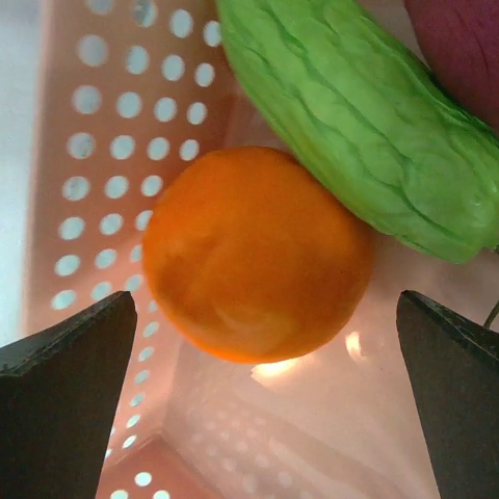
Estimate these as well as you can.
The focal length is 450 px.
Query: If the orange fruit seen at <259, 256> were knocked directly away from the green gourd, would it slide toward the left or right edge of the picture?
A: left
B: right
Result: A
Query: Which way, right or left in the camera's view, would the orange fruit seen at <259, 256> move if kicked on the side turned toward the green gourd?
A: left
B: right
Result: A
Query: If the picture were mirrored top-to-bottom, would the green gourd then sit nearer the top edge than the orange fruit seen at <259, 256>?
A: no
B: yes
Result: A
